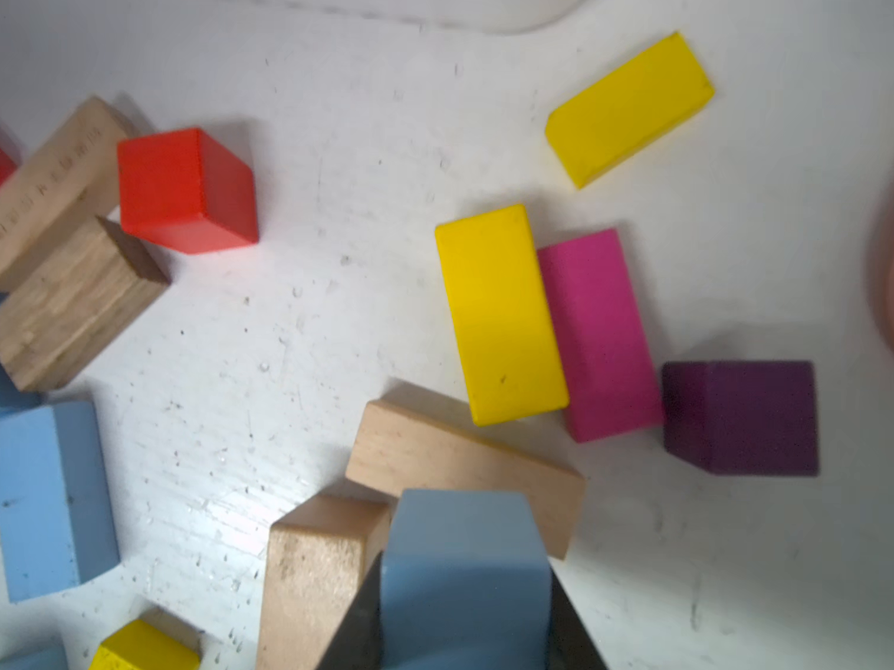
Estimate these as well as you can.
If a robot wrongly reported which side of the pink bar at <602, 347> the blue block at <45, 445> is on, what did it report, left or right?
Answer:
Right.
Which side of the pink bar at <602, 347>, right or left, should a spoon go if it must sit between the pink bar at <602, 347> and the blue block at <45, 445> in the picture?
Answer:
Left.
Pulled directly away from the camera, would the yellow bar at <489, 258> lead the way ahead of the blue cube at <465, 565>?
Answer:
Yes.
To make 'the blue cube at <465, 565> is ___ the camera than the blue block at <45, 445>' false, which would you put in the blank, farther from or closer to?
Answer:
Farther from.
